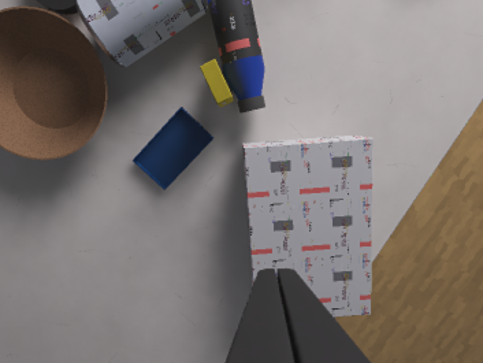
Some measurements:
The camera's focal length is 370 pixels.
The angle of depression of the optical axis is 80 degrees.
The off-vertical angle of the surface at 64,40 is 41 degrees.
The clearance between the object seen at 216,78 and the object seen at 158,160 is 31 mm.
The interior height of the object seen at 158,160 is 8 mm.
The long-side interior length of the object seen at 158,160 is 83 mm.
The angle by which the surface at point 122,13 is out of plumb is 79 degrees.
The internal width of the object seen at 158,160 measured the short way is 49 mm.
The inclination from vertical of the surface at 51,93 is 90 degrees.
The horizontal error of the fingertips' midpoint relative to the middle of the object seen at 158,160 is 89 mm.
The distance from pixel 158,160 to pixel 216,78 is 143 mm.
